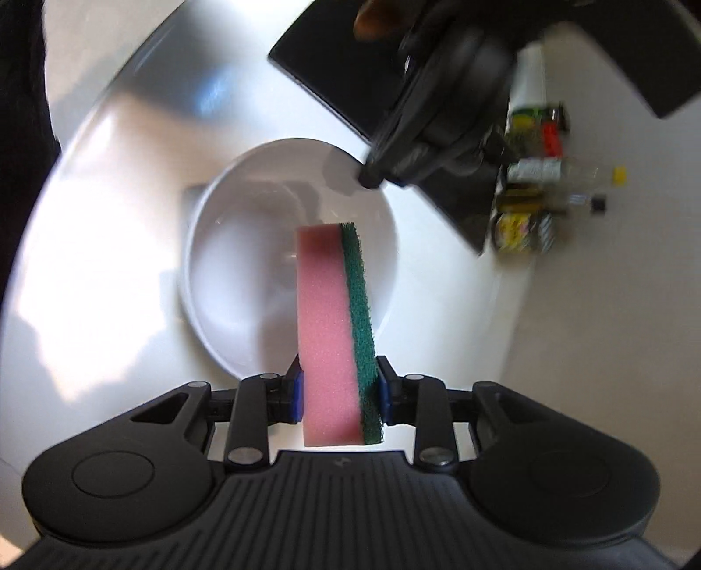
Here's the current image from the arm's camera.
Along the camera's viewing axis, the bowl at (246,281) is 268 millimeters out.
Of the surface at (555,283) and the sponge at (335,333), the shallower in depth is the sponge at (335,333).
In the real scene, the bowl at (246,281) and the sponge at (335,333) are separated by 160 millimeters, point to point.
